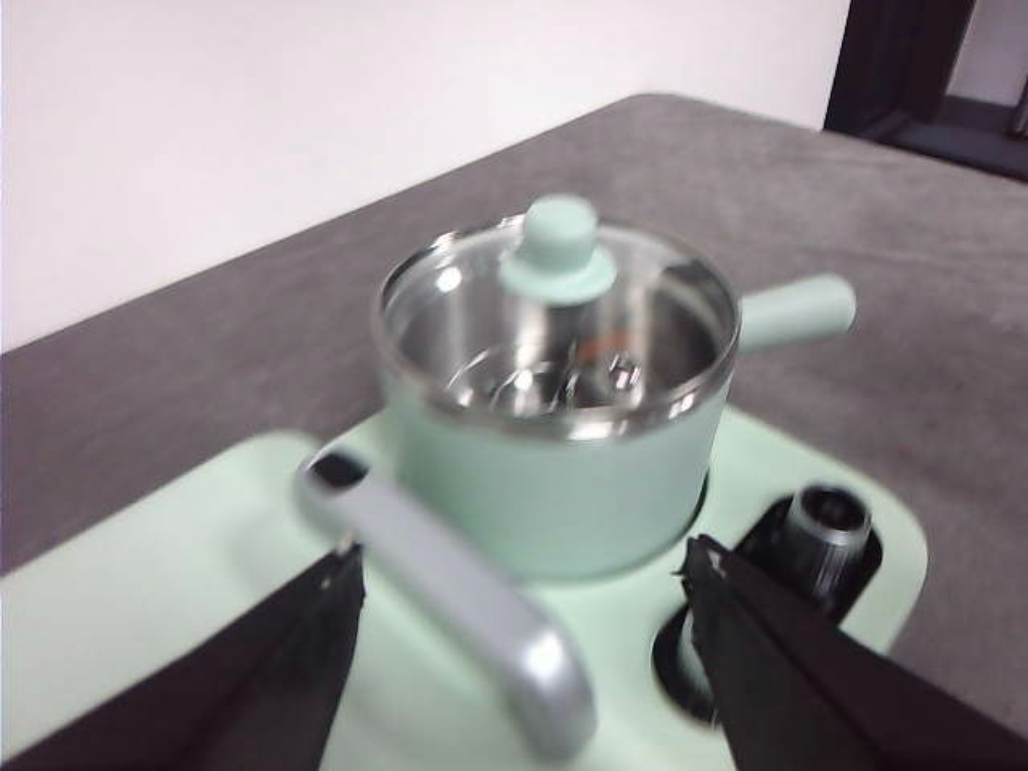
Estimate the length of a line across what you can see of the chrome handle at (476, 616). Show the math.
True span ≈ 13.9 cm
Opposite edges: (318, 452), (591, 735)
Apparent span = √((591 - 318)² + (735 - 452)²) = 393 px
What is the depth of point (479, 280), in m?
0.37
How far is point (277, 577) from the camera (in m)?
0.28
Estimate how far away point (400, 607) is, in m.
0.27
